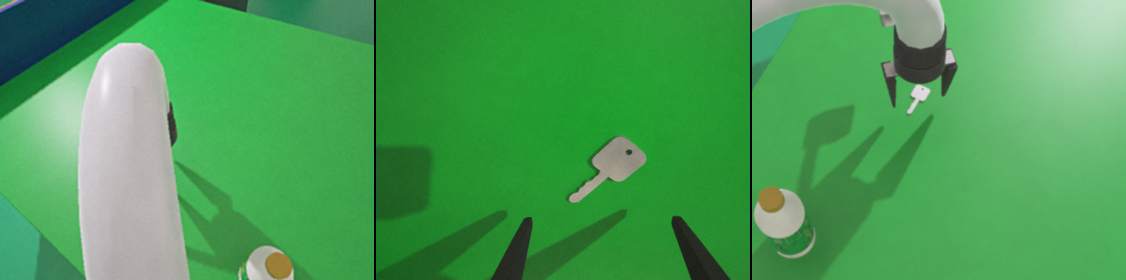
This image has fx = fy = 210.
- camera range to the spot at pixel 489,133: 4.9 inches
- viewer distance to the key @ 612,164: 4.9 inches
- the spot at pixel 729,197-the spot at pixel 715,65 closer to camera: the spot at pixel 715,65
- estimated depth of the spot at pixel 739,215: 5.5 inches
